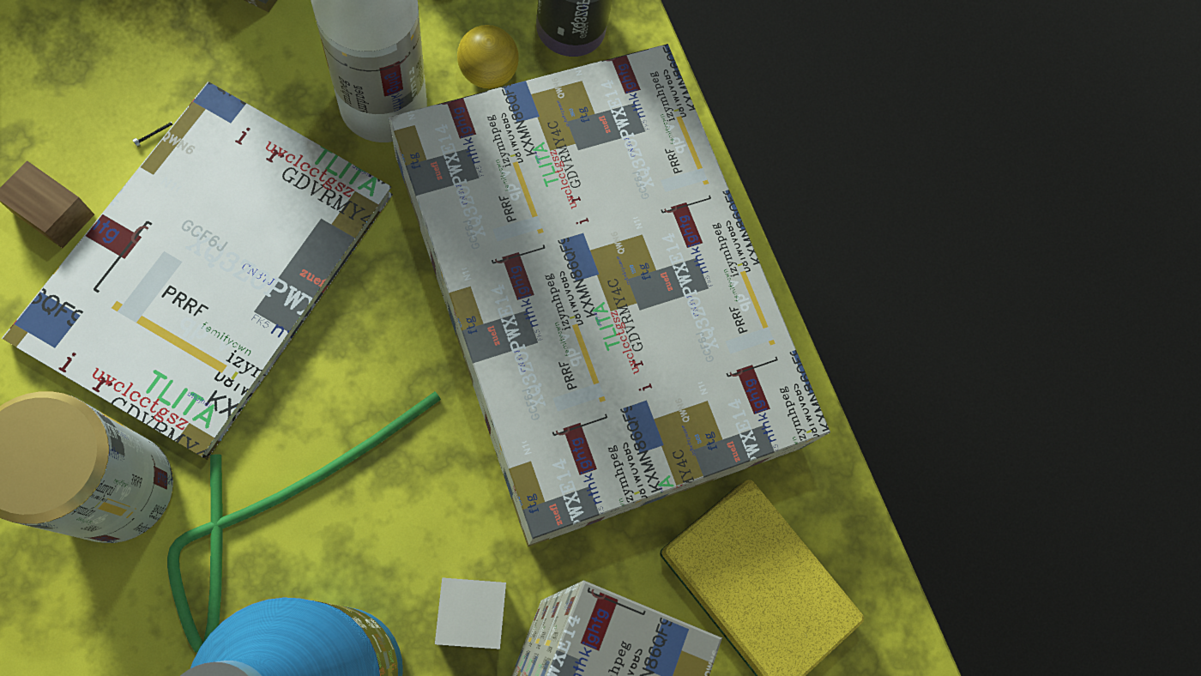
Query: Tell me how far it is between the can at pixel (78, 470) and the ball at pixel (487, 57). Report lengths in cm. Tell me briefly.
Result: 36.1 centimetres
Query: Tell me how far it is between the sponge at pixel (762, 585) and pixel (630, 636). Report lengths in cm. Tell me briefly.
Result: 26.4 centimetres
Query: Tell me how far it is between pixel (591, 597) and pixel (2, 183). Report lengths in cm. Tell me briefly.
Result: 51.6 centimetres
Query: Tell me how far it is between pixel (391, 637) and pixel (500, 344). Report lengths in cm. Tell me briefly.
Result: 18.1 centimetres
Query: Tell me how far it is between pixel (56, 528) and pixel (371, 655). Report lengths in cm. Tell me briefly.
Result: 19.6 centimetres
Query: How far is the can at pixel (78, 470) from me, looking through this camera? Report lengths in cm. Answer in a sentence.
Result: The can at pixel (78, 470) sits about 49.9 centimetres away.
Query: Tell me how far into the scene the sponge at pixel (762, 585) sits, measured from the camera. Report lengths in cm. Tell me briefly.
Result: Roughly 61.9 centimetres from the viewpoint.
